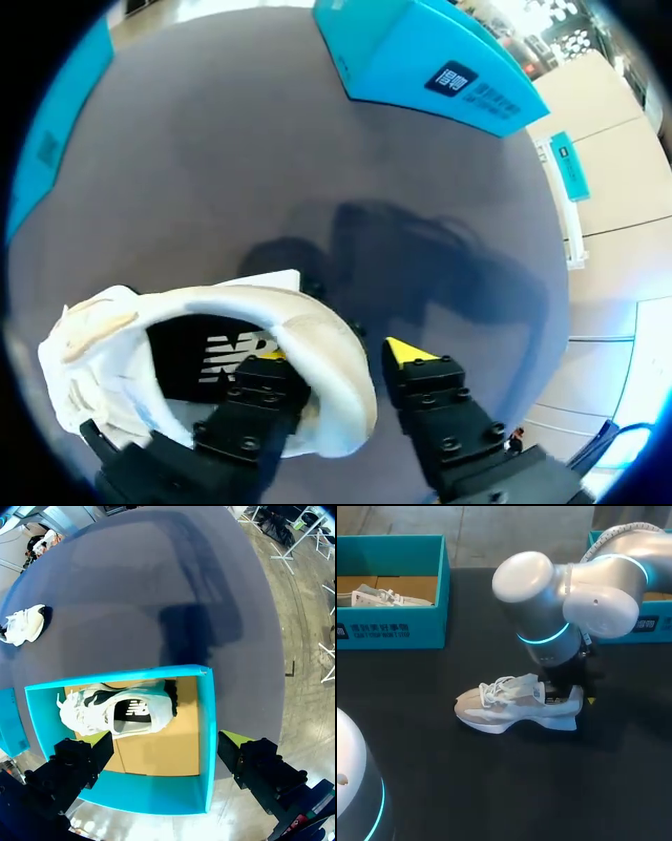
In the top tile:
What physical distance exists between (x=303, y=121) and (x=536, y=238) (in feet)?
1.53

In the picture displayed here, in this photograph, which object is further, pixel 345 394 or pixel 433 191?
pixel 433 191

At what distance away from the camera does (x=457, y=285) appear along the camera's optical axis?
8.84 inches

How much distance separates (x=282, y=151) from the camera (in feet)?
0.55

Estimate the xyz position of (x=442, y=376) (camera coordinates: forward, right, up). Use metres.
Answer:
(0.076, 0.038, -0.049)

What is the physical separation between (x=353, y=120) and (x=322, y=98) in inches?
1.72

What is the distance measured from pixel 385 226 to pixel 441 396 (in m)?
0.15

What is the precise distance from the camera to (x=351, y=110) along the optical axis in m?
0.20

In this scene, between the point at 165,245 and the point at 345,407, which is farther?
the point at 165,245

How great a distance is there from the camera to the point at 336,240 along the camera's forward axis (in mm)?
179

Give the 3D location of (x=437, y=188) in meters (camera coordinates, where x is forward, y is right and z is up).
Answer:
(0.229, 0.098, 0.079)

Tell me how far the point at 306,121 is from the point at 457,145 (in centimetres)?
21.5

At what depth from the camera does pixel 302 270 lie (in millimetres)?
166

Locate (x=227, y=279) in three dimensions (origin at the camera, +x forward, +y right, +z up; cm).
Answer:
(14.4, -9.1, -1.6)

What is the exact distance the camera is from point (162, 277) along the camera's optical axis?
0.12 metres

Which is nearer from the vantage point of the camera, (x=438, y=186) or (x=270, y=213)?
(x=270, y=213)

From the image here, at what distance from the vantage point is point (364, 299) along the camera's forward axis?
0.18 metres

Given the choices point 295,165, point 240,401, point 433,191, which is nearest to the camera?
point 240,401

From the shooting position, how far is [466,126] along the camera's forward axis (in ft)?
0.92

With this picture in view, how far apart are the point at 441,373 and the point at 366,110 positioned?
0.25 meters

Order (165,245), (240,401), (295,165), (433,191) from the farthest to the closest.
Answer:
(433,191), (295,165), (165,245), (240,401)

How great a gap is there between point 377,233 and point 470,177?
178 millimetres

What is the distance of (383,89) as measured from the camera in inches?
7.54
